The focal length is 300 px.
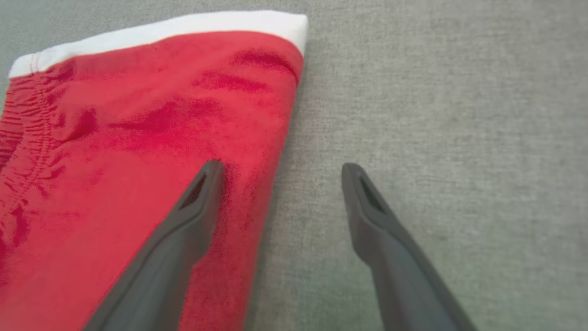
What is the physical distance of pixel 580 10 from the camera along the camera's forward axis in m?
0.122

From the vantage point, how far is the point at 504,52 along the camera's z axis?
0.405 ft

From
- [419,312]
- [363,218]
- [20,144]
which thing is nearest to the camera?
[419,312]

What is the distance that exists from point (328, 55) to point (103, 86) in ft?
0.344

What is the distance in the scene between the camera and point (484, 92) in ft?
0.393

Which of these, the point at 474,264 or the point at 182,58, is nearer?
the point at 474,264

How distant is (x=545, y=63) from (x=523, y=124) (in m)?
0.029

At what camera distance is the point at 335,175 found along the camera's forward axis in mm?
124

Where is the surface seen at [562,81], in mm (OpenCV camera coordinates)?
(103, -32, 114)

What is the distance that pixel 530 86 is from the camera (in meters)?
0.116

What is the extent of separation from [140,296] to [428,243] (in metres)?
0.091

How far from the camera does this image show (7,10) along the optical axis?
271 millimetres

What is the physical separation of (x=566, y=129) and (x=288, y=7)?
0.138 m

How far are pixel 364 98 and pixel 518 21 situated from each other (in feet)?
0.241

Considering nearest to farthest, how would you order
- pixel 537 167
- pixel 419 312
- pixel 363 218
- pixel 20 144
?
pixel 419 312 → pixel 363 218 → pixel 537 167 → pixel 20 144

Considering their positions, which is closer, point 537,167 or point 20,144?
point 537,167

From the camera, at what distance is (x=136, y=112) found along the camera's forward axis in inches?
4.93

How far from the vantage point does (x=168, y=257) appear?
0.230 ft

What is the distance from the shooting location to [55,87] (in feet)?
0.447

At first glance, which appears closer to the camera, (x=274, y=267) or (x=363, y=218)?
(x=363, y=218)

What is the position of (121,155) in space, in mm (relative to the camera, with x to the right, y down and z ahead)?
(-78, -4, 133)

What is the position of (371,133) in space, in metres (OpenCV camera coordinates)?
(0.032, -0.014, 0.126)
